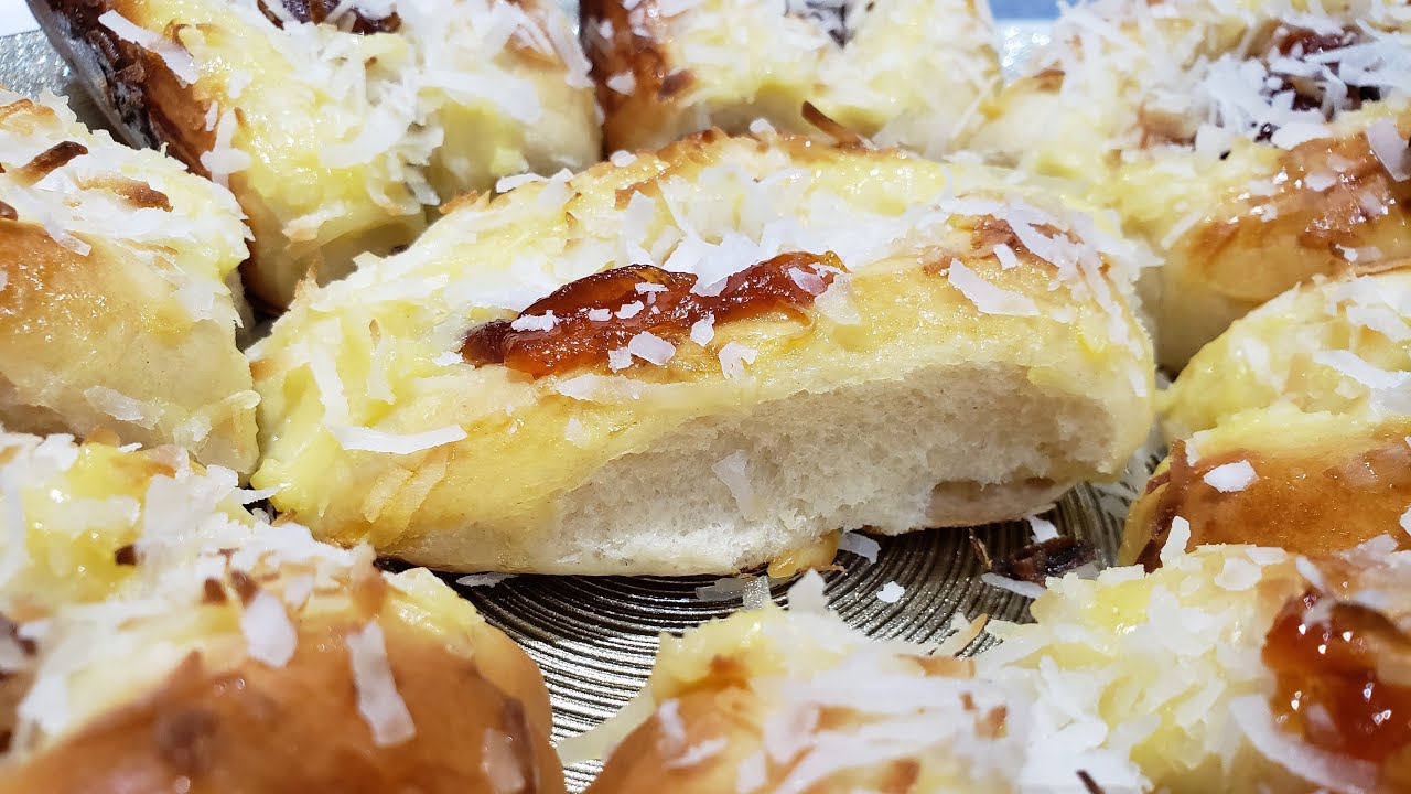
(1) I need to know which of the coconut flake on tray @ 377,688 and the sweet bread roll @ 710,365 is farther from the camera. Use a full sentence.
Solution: Of the coconut flake on tray @ 377,688 and the sweet bread roll @ 710,365, the one farther from the camera is the sweet bread roll.
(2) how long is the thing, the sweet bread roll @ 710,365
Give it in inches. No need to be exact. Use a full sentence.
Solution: A ruler laid along the sweet bread roll @ 710,365 would read about 4 in.
